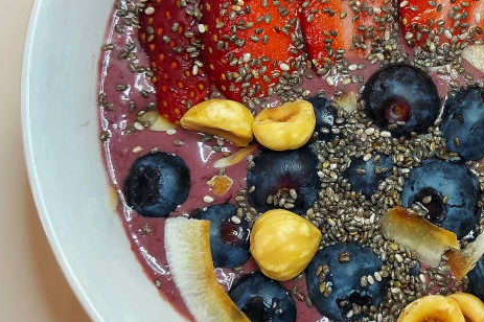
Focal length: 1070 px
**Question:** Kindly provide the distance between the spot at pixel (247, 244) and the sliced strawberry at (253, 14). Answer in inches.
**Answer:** 1.8

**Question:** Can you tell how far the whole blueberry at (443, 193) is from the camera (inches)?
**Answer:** 8.1

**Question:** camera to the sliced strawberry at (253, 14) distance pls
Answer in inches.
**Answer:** 8.4

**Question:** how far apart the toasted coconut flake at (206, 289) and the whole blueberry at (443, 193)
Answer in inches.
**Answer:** 2.0

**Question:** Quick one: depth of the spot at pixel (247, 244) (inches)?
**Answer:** 8.3

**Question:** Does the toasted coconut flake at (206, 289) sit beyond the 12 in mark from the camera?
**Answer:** nope

